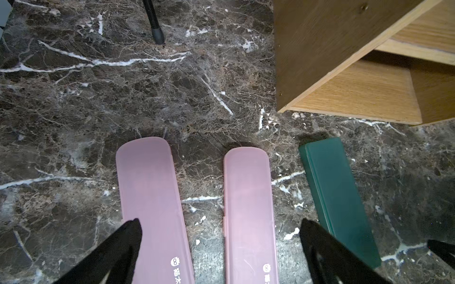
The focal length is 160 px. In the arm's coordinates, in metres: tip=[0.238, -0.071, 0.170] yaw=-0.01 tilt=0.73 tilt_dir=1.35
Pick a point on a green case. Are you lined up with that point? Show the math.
Green case: pixel (338, 204)
Going straight down, the gripper lands at: (205, 199)
Offset right in the picture ≈ 0.208 m
Offset up in the picture ≈ -0.010 m
Picture right, in the arm's axes = (cos(yaw), sin(yaw)) = (cos(-0.01), sin(-0.01)) = (1.000, -0.010)
Picture up, in the arm's axes = (-sin(yaw), cos(yaw)) = (0.010, 1.000)
Move = offset right × picture right + offset up × picture up = 0.208 × (1.000, -0.010) + (-0.010) × (0.010, 1.000) = (0.208, -0.012) m
Target = tip + move = (0.238, -0.071) + (0.208, -0.012) = (0.446, -0.083) m
Distance to move = √(0.208² + (-0.012)²) = 0.208 m
Lined up (within 0.02 m)? 0.208 ≥ 0.02, so no
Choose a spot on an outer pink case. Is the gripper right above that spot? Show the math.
Outer pink case: pixel (252, 266)
Going straight down, the gripper lands at: (205, 199)
Offset right in the picture ≈ 0.066 m
Offset up in the picture ≈ -0.084 m
Picture right, in the arm's axes = (cos(yaw), sin(yaw)) = (cos(-0.01), sin(-0.01)) = (1.000, -0.010)
Picture up, in the arm's axes = (-sin(yaw), cos(yaw)) = (0.010, 1.000)
Move = offset right × picture right + offset up × picture up = 0.066 × (1.000, -0.010) + (-0.084) × (0.010, 1.000) = (0.065, -0.085) m
Target = tip + move = (0.238, -0.071) + (0.065, -0.085) = (0.303, -0.156) m
Distance to move = √(0.065² + (-0.085)²) = 0.107 m
Lined up (within 0.02 m)? 0.107 ≥ 0.02, so no
